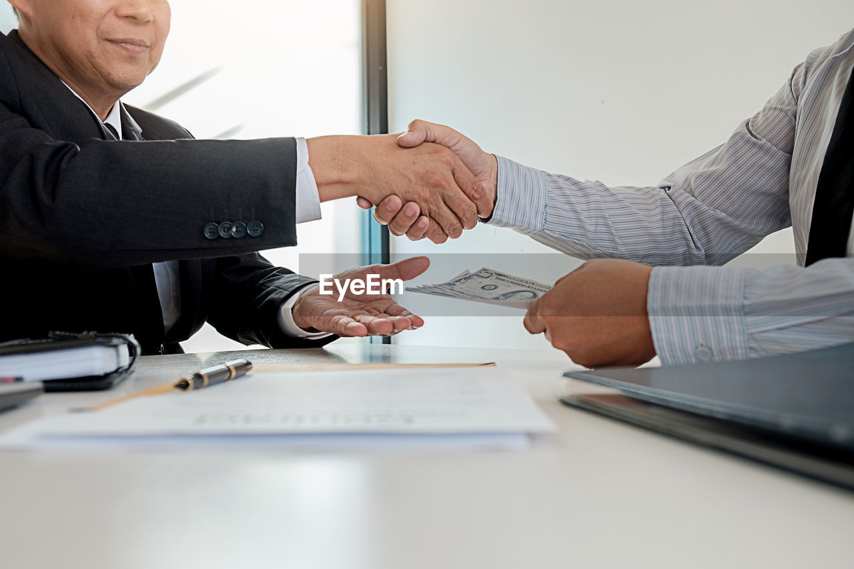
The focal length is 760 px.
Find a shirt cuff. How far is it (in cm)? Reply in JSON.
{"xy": [697, 313], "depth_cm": 66.5}
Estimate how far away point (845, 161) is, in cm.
88.2
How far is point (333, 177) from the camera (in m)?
0.91
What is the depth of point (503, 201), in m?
1.09
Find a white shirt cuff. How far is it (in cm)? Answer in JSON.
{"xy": [305, 186], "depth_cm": 87.9}
